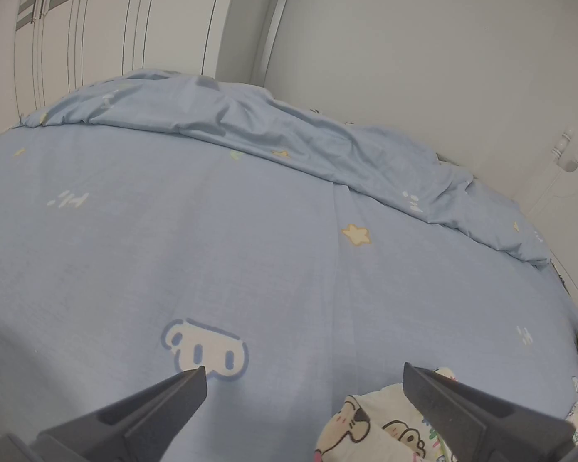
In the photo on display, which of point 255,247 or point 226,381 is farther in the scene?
point 255,247

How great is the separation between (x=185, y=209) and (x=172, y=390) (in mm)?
173

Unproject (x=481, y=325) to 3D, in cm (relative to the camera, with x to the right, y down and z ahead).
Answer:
(22.7, 10.3, 18.0)

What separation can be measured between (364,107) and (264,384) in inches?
55.38

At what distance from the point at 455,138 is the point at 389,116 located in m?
0.486

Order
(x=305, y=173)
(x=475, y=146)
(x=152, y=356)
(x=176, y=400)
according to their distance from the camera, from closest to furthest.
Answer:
(x=176, y=400)
(x=152, y=356)
(x=305, y=173)
(x=475, y=146)

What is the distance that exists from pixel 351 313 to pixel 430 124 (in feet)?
4.836

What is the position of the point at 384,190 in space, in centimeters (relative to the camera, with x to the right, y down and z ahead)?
(15.7, -7.1, 34.0)

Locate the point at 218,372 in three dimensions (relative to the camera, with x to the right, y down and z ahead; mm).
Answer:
(-42, 79, 104)

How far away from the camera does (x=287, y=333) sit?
0.133 metres

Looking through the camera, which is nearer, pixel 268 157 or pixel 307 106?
pixel 268 157

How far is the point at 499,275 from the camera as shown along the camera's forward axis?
0.284 m

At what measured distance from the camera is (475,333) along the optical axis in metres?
0.168

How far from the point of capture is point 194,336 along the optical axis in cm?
11.7

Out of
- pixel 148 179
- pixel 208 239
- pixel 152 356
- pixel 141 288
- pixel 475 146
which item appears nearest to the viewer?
pixel 152 356

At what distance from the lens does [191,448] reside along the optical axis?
6.9 centimetres

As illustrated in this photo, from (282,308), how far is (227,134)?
30.9 cm

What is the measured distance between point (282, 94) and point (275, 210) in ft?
4.005

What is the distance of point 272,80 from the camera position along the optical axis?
1.132 m

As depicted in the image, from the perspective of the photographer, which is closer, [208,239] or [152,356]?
[152,356]

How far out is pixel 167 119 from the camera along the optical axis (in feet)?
1.070

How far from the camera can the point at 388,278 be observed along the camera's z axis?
0.652ft

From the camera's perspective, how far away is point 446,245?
0.291m
